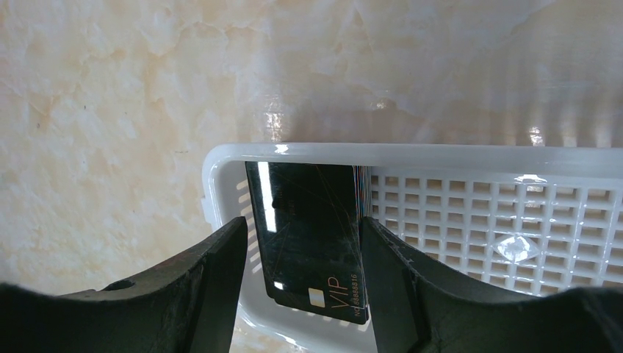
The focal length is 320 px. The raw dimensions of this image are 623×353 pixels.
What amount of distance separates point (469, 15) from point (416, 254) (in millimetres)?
92

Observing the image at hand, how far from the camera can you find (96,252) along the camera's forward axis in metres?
0.33

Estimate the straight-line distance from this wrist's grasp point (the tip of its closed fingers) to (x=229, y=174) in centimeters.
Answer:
4.1

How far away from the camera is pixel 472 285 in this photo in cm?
7.4

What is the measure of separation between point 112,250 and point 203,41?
0.24m

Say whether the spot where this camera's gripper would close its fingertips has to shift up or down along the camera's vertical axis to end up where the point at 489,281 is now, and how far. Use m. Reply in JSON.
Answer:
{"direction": "down", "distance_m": 0.026}

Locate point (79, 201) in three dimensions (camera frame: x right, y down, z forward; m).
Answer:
(-0.225, 0.022, 0.305)

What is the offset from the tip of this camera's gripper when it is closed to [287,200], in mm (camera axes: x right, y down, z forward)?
(-7, -10, -1)

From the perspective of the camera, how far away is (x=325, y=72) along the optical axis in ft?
0.50

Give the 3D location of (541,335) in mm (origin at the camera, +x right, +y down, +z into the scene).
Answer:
(29, 19, 39)

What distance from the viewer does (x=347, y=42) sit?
14.2cm

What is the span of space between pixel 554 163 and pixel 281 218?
108 millimetres

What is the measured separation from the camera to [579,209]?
0.12 m

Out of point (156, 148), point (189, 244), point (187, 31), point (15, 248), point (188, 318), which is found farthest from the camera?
point (15, 248)

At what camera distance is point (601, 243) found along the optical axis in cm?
12.0

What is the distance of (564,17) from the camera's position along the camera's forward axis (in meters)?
0.11

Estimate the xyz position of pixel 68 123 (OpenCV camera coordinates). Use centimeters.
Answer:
(-20.7, -4.7, 26.7)

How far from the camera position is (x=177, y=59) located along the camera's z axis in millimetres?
189

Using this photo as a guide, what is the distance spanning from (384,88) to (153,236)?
226 mm

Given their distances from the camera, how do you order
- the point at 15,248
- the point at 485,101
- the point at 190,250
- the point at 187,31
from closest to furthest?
the point at 190,250 < the point at 485,101 < the point at 187,31 < the point at 15,248

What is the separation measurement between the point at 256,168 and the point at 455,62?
0.10m

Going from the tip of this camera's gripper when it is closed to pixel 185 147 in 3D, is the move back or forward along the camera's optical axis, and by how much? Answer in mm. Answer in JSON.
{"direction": "forward", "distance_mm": 63}

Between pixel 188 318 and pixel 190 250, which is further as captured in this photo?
pixel 190 250

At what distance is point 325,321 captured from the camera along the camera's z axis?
16.4cm

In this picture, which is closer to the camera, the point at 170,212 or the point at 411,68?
the point at 411,68

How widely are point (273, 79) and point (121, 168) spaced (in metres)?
0.17
